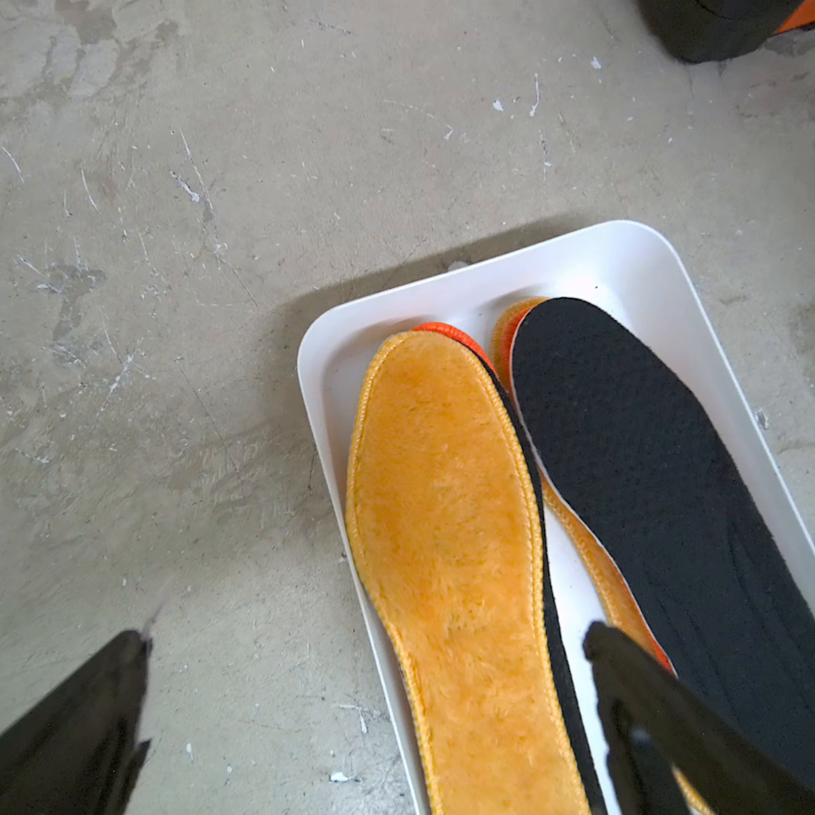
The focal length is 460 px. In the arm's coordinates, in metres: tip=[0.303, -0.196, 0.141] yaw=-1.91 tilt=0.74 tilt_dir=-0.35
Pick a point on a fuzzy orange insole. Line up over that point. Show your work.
Fuzzy orange insole: pixel (445, 533)
Going straight down, the gripper lands at: (374, 598)
Error right in the picture ≈ 0.030 m
Error up in the picture ≈ 0.023 m
Picture right, in the arm's axes = (cos(yaw), sin(yaw)) = (cos(-1.91), sin(-1.91)) = (-0.333, -0.943)
Picture up, in the arm's axes = (-sin(yaw), cos(yaw)) = (0.943, -0.333)
Move = error right × picture right + error up × picture up = 0.030 × (-0.333, -0.943) + 0.023 × (0.943, -0.333) = (0.012, -0.036) m
Target = tip + move = (0.303, -0.196) + (0.012, -0.036) = (0.315, -0.232) m
Length of the move = √(0.012² + (-0.036)²) = 0.038 m
Lined up before moving (within 0.02 m)? 0.038 ≥ 0.02, so no
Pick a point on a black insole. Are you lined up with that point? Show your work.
Black insole: pixel (640, 468)
Going straight down, the gripper lands at: (374, 598)
Error right in the picture ≈ 0.122 m
Error up in the picture ≈ 0.049 m
Picture right, in the arm's axes = (cos(yaw), sin(yaw)) = (cos(-1.91), sin(-1.91)) = (-0.333, -0.943)
Picture up, in the arm's axes = (-sin(yaw), cos(yaw)) = (0.943, -0.333)
Move = error right × picture right + error up × picture up = 0.122 × (-0.333, -0.943) + 0.049 × (0.943, -0.333) = (0.006, -0.131) m
Target = tip + move = (0.303, -0.196) + (0.006, -0.131) = (0.309, -0.327) m
Length of the move = √(0.006² + (-0.131)²) = 0.131 m
Lined up (within 0.02 m)? 0.131 ≥ 0.02, so no
